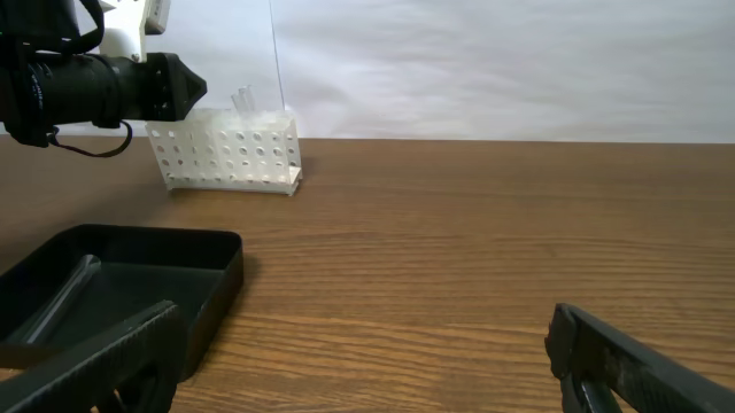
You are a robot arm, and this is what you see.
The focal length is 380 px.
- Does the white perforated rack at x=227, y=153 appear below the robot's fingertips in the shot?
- no
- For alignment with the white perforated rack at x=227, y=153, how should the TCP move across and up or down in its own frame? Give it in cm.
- 17.7cm to the left, 8.4cm down
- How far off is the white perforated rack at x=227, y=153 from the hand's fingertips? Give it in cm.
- ~41.4cm
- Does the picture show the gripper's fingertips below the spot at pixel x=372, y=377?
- no
